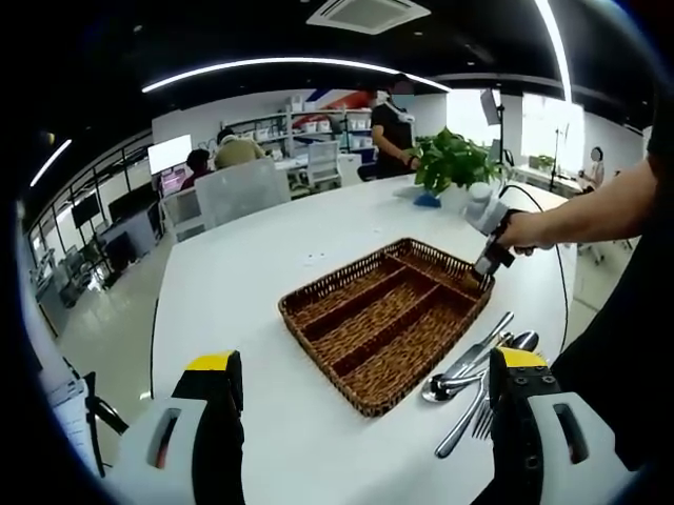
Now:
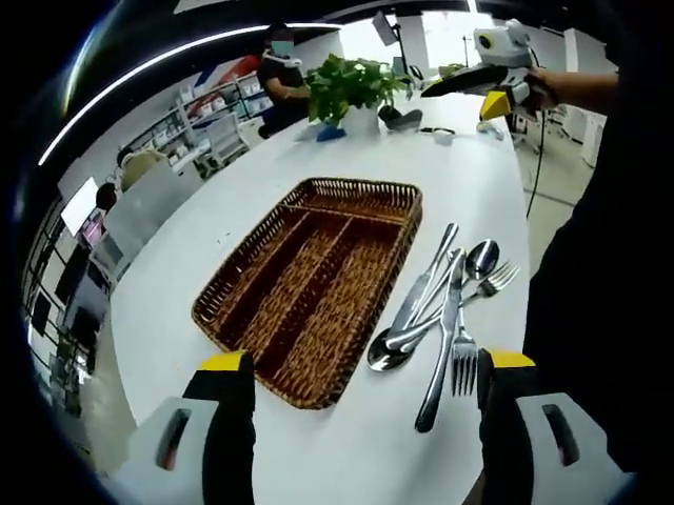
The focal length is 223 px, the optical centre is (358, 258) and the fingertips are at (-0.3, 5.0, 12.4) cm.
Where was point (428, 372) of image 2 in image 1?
[460, 414]
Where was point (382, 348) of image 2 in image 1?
[433, 386]
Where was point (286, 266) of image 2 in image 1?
[373, 302]
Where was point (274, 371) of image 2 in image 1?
[339, 377]
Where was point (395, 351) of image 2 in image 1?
[442, 391]
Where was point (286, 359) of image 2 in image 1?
[353, 371]
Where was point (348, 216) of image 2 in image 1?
[436, 281]
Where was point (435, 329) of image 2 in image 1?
[475, 384]
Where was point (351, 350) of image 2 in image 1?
[408, 381]
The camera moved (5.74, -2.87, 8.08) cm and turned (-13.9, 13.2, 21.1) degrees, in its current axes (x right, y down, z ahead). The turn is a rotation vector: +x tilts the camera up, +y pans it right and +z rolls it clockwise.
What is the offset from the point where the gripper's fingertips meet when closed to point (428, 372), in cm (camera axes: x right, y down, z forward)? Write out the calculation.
Same point in image 1: (460, 414)
Lens distortion: too large to triangulate
Depth by eye ~ 20.9 cm
Right of the camera ~ 7.5 cm
Down from the camera ~ 12.2 cm
Offset = (right, down, depth) - fingertips = (7.5, 12.2, 20.9) - (-0.3, 5.0, 12.4) = (7.8, 7.2, 8.5) cm
Is that point where the fingertips would close? no
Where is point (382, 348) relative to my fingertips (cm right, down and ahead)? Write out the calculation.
Same point in image 1: (433, 386)
Lens distortion: too large to triangulate
Depth by eye ~ 22.9 cm
Right of the camera ~ 2.7 cm
Down from the camera ~ 9.9 cm
Offset = (right, down, depth) - fingertips = (2.7, 9.9, 22.9) - (-0.3, 5.0, 12.4) = (3.0, 4.9, 10.5) cm
Is that point where the fingertips would close? no
